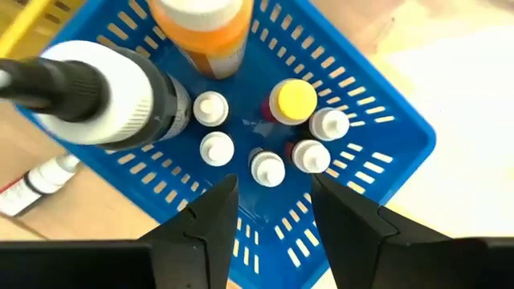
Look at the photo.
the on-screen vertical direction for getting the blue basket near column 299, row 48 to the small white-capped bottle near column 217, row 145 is down
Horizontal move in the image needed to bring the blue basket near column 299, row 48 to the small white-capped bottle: left.
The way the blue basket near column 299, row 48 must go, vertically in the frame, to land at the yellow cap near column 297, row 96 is down.
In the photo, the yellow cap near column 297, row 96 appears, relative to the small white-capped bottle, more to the right.
